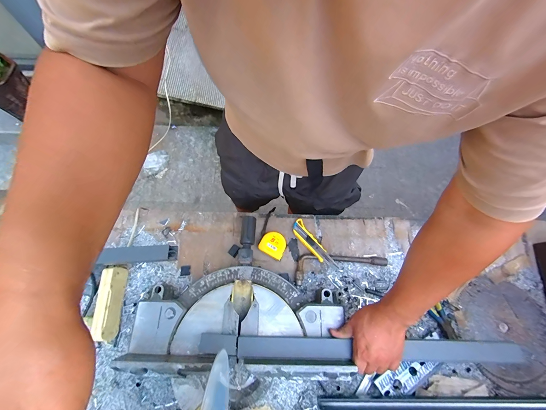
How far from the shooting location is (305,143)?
358 mm

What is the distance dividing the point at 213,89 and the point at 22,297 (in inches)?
62.52

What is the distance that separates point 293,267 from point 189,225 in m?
0.32

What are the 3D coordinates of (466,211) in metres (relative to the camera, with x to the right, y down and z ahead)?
(0.263, 0.009, 0.323)

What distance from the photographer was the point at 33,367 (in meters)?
0.13

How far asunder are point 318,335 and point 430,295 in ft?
0.83

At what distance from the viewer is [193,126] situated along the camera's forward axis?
164.9cm

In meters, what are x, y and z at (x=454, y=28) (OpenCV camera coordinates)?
(0.135, -0.131, 0.176)

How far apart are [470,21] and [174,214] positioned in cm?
69.7

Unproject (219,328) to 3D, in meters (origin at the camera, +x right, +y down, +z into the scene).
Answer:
(-0.120, 0.276, 0.527)

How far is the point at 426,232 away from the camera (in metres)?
0.38

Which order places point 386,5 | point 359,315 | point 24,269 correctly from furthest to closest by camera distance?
point 359,315 > point 386,5 > point 24,269

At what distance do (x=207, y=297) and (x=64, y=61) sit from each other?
0.48 metres

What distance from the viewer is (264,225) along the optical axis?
69.0 cm

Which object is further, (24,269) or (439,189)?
(439,189)

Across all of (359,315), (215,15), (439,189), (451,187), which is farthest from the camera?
(439,189)

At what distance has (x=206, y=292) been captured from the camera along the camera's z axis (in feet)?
1.89

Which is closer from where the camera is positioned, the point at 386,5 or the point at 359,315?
the point at 386,5

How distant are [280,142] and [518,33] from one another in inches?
10.24

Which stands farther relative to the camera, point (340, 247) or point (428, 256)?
point (340, 247)

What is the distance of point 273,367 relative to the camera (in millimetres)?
452

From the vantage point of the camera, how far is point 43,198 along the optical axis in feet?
0.55

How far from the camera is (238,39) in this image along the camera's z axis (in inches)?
8.66
